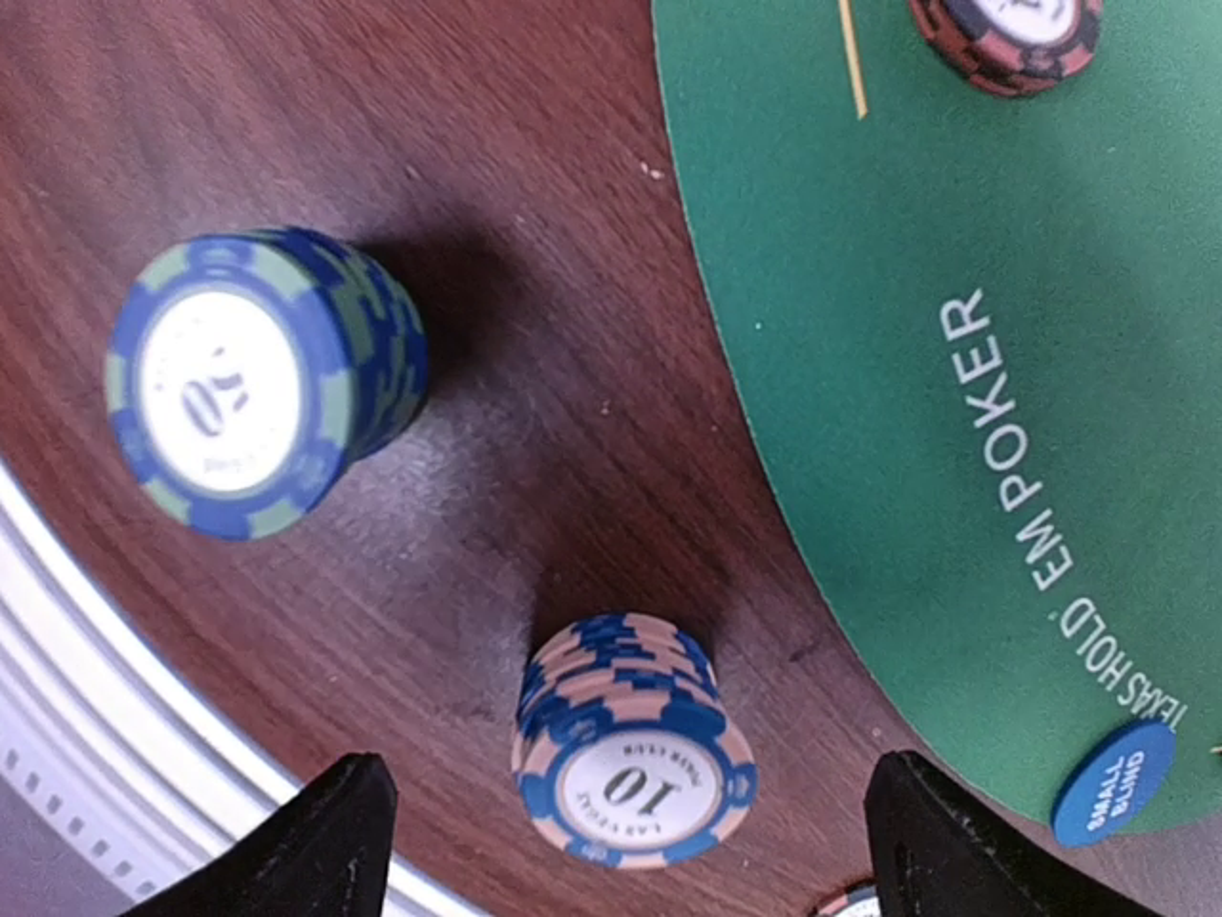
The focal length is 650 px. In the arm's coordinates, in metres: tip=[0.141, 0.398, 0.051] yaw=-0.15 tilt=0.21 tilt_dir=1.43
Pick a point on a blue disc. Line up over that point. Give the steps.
Blue disc: pixel (1114, 784)
Going straight down, the gripper lands at: (631, 785)
Gap right in the image ~ 0.146 m
Gap up in the image ~ -0.056 m
Image right, in the arm's axes = (cos(yaw), sin(yaw)) = (cos(-0.15), sin(-0.15)) = (0.989, -0.149)
Image up, in the arm's axes = (-sin(yaw), cos(yaw)) = (0.149, 0.989)
Move = gap right * image right + gap up * image up = 0.146 * (0.989, -0.149) + (-0.056) * (0.149, 0.989) = (0.136, -0.077) m
Goal = tip + move = (0.141, 0.398) + (0.136, -0.077) = (0.277, 0.321) m
Distance to move = sqrt(0.136**2 + (-0.077)**2) = 0.156 m
Lined up already (within 0.02 m)? 0.156 >= 0.02, so no
